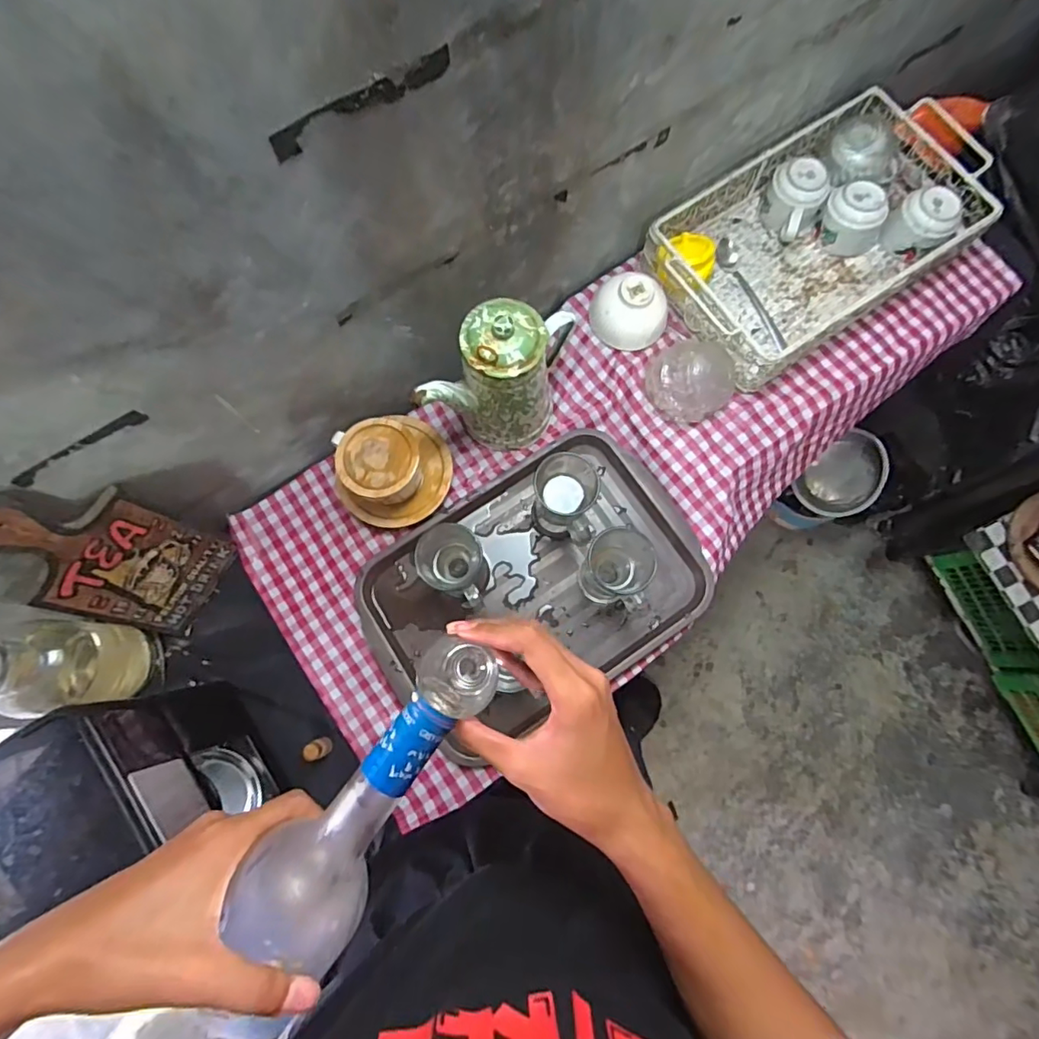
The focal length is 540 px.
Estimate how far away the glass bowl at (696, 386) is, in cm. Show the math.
Opposite edges: (644, 381), (735, 381)
Actual span ≈ 12.2 cm
Span in the image = 735 - 644 = 91 px
Distance = focal length * actual span / span in the image = 540 * 12.2 / 91 = 72.4 cm
